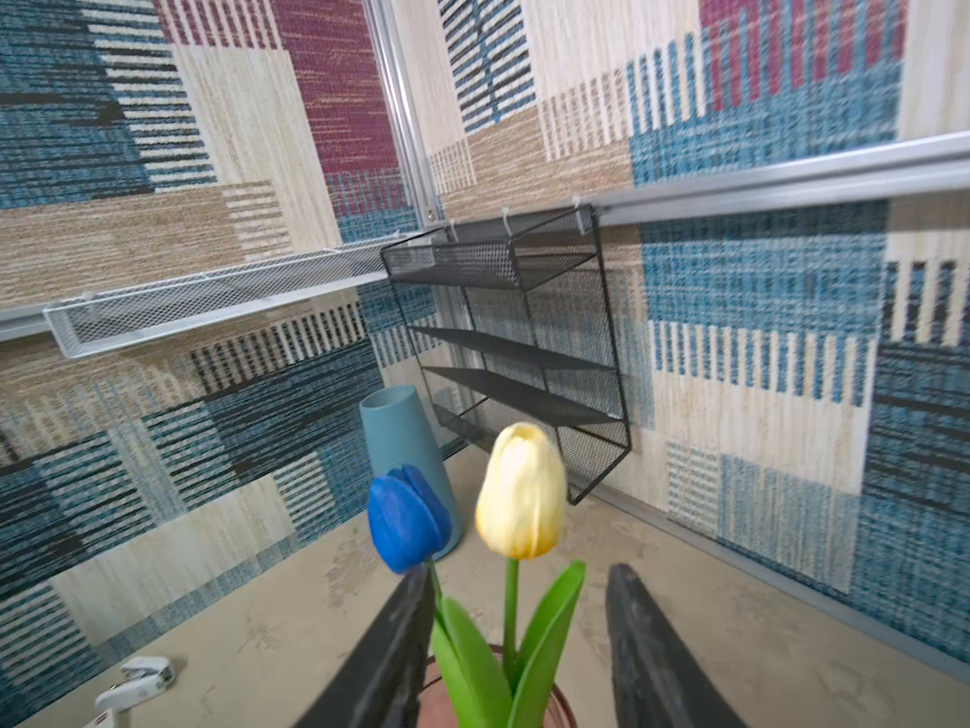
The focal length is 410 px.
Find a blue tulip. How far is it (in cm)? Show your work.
Position in the image: (407, 511)
Edge pixels: (371, 535), (437, 499)
Size in pixels = √((437 − 371)² + (535 − 499)²) = 75 px
True size ≈ 3.4 cm
Depth = focal length × true size ÷ size in pixels = 410 × 3.4 ÷ 75 = 18.6 cm
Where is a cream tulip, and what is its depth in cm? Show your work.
Position in the image: (524, 486)
Edge pixels: (482, 487), (565, 495)
Size in pixels = √((565 − 482)² + (495 − 487)²) = 83 px
True size ≈ 3.2 cm
Depth = focal length × true size ÷ size in pixels = 410 × 3.2 ÷ 83 = 15.8 cm
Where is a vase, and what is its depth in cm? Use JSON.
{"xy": [399, 435], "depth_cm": 49.8}
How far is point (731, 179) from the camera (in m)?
0.33
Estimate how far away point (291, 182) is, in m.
0.62
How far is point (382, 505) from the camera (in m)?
0.19
